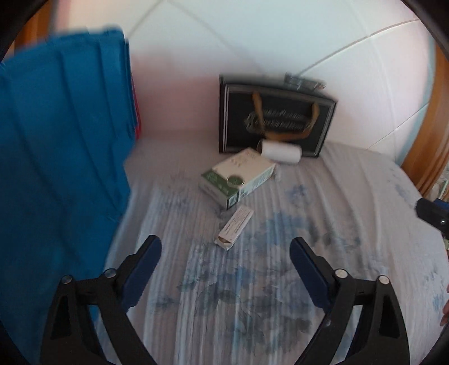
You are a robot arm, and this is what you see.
farther from lens, the green-and-white carton or the slim white packet ... the green-and-white carton
width across the slim white packet ... 26 mm
